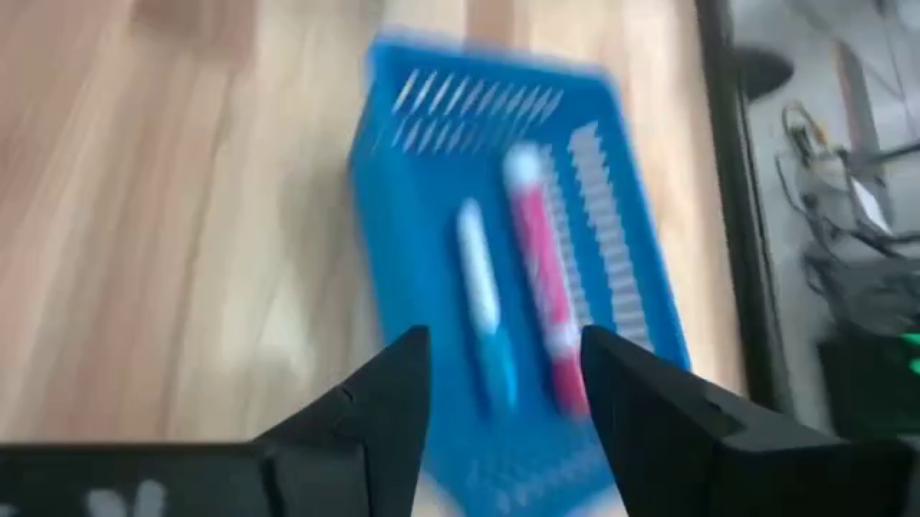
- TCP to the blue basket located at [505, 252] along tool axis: 4.2 inches
